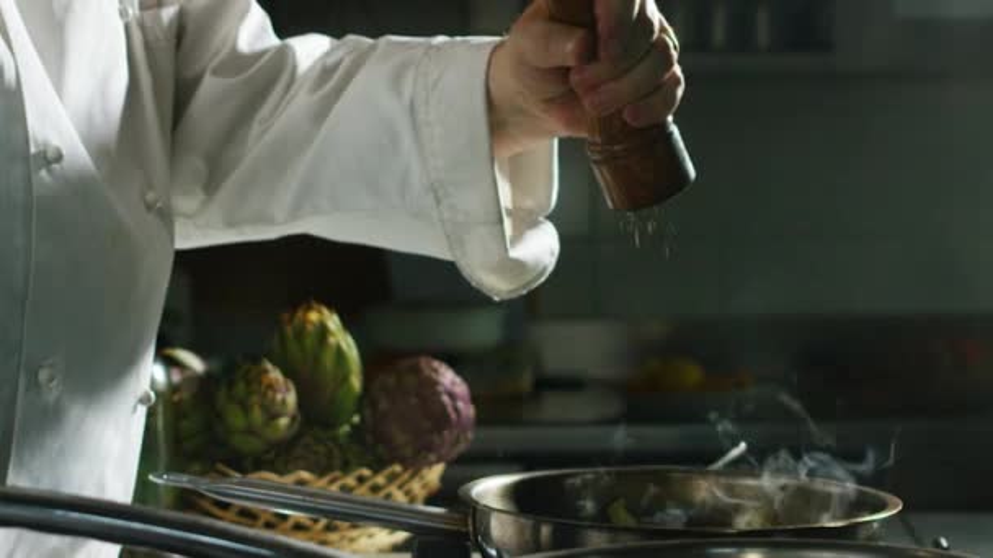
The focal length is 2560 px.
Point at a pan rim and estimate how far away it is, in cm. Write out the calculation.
Location: (681, 531)
Edge pixels: (459, 491), (900, 511)
Size in pixels = √((900 - 459)² + (511 - 491)²) = 441 px
Actual size ≈ 24.5 cm
Depth = focal length · actual size / size in pixels = 2560 · 24.5 / 441 = 142.2 cm
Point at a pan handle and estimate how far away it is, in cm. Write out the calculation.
Location: (324, 503)
Edge pixels: (151, 477), (467, 529)
Size in pixels = √((467 - 151)² + (529 - 477)²) = 320 px
Actual size ≈ 18.2 cm
Depth = focal length · actual size / size in pixels = 2560 · 18.2 / 320 = 145.6 cm
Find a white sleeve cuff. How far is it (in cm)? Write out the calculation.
Location: (482, 183)
Edge pixels: (436, 43), (521, 294)
Size in pixels = √((521 - 436)² + (294 - 43)²) = 265 px
Actual size ≈ 16.9 cm
Depth = focal length · actual size / size in pixels = 2560 · 16.9 / 265 = 163.3 cm
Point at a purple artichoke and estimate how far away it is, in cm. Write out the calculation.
Location: (418, 413)
Edge pixels: (368, 385), (471, 441)
Size in pixels = √((471 - 368)² + (441 - 385)²) = 117 px
Actual size ≈ 9.7 cm
Depth = focal length · actual size / size in pixels = 2560 · 9.7 / 117 = 212.2 cm
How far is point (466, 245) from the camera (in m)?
1.63
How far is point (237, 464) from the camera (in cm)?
209.1
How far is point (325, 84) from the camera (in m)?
1.73
